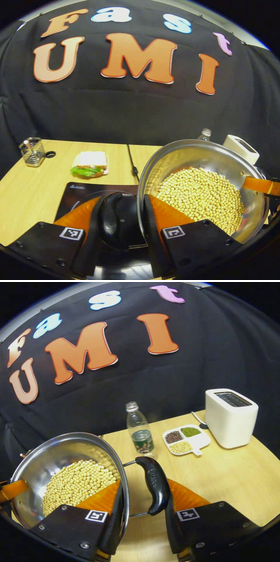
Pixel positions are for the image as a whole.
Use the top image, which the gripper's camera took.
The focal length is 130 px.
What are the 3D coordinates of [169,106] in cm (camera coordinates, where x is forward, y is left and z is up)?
(63.0, -16.1, 20.1)

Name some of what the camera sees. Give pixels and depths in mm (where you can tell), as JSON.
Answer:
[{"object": "wire basket", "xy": [32, 151]}, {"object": "wooden table", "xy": [27, 194], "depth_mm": 231}, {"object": "black induction cooktop", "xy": [77, 190], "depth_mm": 280}, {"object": "black cable", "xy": [131, 159]}, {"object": "plate", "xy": [105, 170], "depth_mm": 431}, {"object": "steel pot", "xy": [182, 155], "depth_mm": 241}]

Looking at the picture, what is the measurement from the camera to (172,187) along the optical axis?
0.213 m

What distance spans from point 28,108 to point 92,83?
1.493 feet

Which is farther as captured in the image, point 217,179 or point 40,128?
point 40,128

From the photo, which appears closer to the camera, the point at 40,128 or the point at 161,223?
the point at 161,223

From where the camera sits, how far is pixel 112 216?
0.304 feet

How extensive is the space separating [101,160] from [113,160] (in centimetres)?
8.5

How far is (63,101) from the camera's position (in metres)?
0.541

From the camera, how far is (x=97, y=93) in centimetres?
55.2

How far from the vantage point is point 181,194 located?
20.3cm

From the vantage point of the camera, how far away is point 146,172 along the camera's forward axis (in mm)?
159

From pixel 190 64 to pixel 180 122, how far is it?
38.5 cm

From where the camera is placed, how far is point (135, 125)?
2.207 ft

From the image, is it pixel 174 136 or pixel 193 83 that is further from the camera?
pixel 174 136

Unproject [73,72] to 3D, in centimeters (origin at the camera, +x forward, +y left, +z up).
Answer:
(46.6, 31.2, 39.0)

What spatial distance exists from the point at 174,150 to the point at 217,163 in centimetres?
13.8

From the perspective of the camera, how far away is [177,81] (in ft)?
1.818
